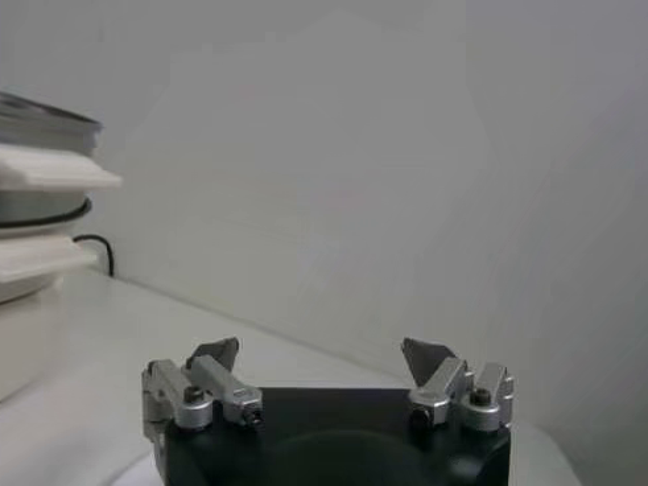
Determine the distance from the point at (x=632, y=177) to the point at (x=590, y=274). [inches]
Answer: 4.4 inches
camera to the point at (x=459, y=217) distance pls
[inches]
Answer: 20.3 inches
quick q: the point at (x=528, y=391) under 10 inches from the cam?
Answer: No
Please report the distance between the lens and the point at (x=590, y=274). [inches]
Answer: 19.7 inches
